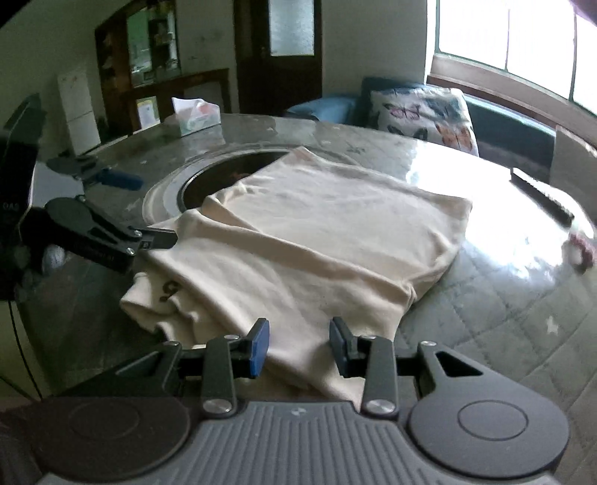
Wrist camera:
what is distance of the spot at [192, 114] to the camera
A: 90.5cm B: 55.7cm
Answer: B: 55.7cm
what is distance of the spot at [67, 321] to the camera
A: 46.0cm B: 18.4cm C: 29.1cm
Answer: B: 18.4cm
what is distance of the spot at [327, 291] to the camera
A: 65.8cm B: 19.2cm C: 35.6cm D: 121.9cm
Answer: B: 19.2cm
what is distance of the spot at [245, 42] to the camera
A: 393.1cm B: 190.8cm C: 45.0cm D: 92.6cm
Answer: B: 190.8cm
